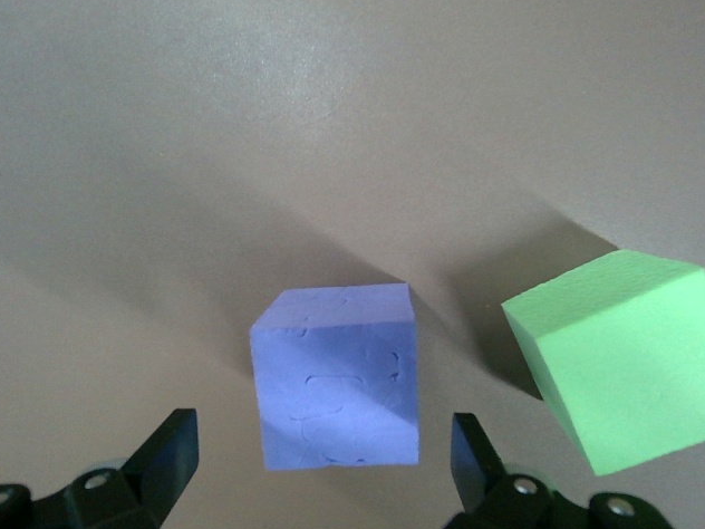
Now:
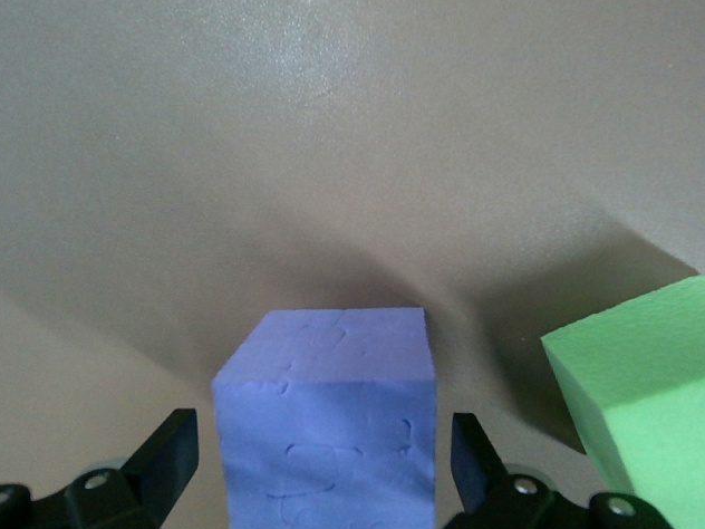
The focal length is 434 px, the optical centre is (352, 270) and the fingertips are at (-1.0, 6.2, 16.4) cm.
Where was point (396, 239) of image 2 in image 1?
[384, 229]
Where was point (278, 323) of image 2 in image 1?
[292, 296]
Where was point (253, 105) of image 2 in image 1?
[270, 126]
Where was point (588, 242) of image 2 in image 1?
[533, 227]
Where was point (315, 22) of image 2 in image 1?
[317, 64]
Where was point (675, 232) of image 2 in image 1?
[598, 217]
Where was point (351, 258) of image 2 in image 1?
[348, 246]
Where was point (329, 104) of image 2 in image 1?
[330, 125]
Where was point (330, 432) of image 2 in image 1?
[338, 365]
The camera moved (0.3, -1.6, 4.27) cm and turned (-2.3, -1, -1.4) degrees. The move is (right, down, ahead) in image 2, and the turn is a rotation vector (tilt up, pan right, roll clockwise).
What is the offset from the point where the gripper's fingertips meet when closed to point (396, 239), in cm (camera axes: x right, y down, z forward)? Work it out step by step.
Same point in image 1: (384, 229)
Lens distortion: small
With the camera's turn undone = (384, 229) rotated by (2.3, 1, 1.4) degrees = (393, 212)
Disparity in y = 212 − 239 = -27 px
Pixels from centre = 212 − 270 = -58 px
Depth = (focal length × move down − pixels from centre × move ahead) / disparity = (434 × (-1.6) − (-58) × 4.27) / (-27) = (-694.4 − (-247.66)) / (-27) = -446.74 / (-27) = 16.5 cm
Right of the camera = (x − centre x) × depth / focal length = (396 − 352) × 16.5 / 434 = 1.7 cm
Down from the camera = (y − centre y) × depth / focal length = (239 − 270) × 16.5 / 434 = -1.2 cm
Offset = (right, down, depth) − fingertips = (1.7, -1.2, 16.5) − (-1.0, 6.2, 16.4) = (2.7, -7.4, 0.1) cm
If I closed now, would that point be between the fingertips? no
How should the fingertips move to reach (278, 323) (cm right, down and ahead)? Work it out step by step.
Same point in image 1: (292, 296)
Lens distortion: small
With the camera's turn undone = (292, 296) rotated by (2.3, 1, 1.4) degrees = (299, 277)
Disparity in y = 277 − 323 = -46 px
Pixels from centre = 277 − 270 = 7 px
Depth = (focal length × move down − pixels from centre × move ahead) / disparity = (434 × (-1.6) − 7 × 4.27) / (-46) = (-694.4 − 29.89) / (-46) = -724.29 / (-46) = 15.7 cm
Right of the camera = (x − centre x) × depth / focal length = (278 − 352) × 15.7 / 434 = -2.7 cm
Down from the camera = (y − centre y) × depth / focal length = (323 − 270) × 15.7 / 434 = 1.9 cm
Offset = (right, down, depth) − fingertips = (-2.7, 1.9, 15.7) − (-1.0, 6.2, 16.4) = (-1.7, -4.3, -0.7) cm
If I closed now, would that point be between the fingertips? no
